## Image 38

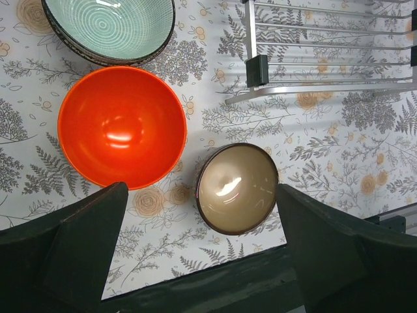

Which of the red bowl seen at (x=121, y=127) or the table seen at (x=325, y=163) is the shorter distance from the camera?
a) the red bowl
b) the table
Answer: a)
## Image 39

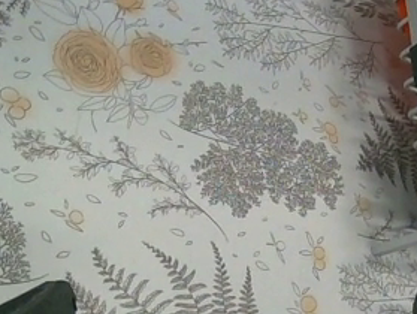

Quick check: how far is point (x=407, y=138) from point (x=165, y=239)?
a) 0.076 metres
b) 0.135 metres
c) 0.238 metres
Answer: c)
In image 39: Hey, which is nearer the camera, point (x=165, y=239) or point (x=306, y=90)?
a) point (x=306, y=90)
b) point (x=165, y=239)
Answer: b)
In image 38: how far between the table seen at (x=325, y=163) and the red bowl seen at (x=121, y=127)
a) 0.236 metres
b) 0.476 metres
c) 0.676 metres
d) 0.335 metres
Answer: d)
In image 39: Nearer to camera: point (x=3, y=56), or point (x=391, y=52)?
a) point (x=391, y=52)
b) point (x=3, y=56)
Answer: b)
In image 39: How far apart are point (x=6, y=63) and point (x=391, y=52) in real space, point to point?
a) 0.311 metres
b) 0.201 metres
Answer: a)
